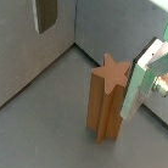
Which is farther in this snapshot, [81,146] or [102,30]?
[102,30]

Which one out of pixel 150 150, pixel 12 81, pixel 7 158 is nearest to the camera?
pixel 7 158

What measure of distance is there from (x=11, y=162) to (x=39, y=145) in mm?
47

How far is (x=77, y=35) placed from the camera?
0.413m

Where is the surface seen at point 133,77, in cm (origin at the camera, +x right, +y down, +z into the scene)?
(2.9, -0.3, 11.5)

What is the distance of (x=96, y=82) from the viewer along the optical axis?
256 mm

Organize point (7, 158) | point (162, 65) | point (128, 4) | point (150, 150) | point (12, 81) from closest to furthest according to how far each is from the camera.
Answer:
point (162, 65) < point (7, 158) < point (150, 150) < point (12, 81) < point (128, 4)

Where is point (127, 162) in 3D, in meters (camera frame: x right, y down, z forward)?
(0.067, 0.092, 0.298)

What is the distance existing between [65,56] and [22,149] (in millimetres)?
174

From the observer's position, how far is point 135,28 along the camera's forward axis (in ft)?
1.174

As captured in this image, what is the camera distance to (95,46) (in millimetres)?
393

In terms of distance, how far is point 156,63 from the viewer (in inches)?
4.02

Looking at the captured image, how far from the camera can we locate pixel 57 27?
0.391 m

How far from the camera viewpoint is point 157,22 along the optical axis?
0.343 meters

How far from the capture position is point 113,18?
37.7cm

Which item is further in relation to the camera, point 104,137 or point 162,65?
point 104,137

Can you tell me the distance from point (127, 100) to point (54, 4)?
7.9 cm

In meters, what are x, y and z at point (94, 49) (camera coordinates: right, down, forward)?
(0.020, -0.052, 0.394)

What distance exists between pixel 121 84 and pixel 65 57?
18.8cm

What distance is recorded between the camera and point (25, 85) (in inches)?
14.05

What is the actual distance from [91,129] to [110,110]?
0.216ft

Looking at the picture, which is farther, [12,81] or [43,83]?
[43,83]
